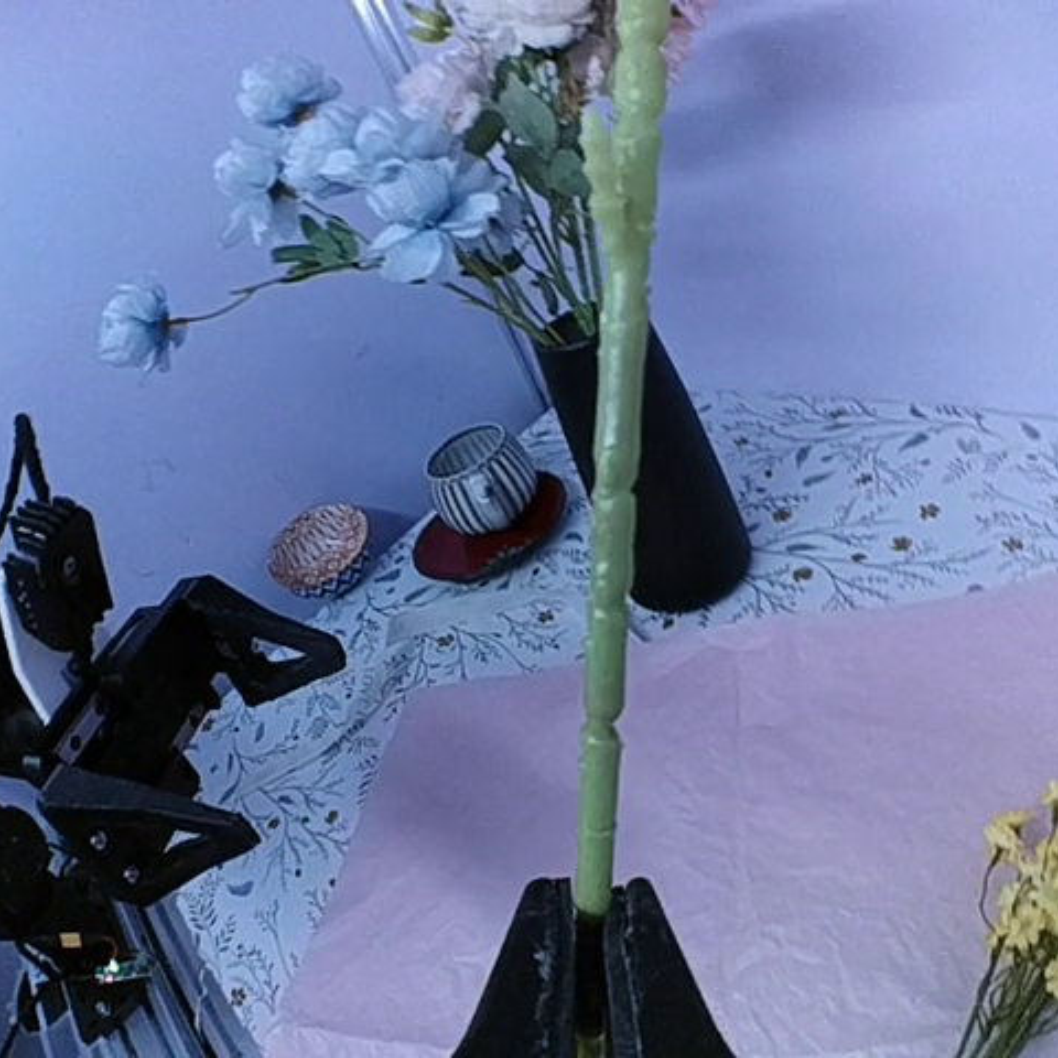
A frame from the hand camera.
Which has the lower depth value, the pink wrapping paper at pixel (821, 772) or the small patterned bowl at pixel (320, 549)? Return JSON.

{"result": "pink wrapping paper"}

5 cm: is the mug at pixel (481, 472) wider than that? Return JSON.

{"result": true}

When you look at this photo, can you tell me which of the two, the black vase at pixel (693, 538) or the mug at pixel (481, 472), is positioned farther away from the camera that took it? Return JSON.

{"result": "mug"}

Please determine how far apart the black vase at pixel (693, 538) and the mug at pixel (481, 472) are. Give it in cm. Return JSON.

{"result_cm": 23.1}

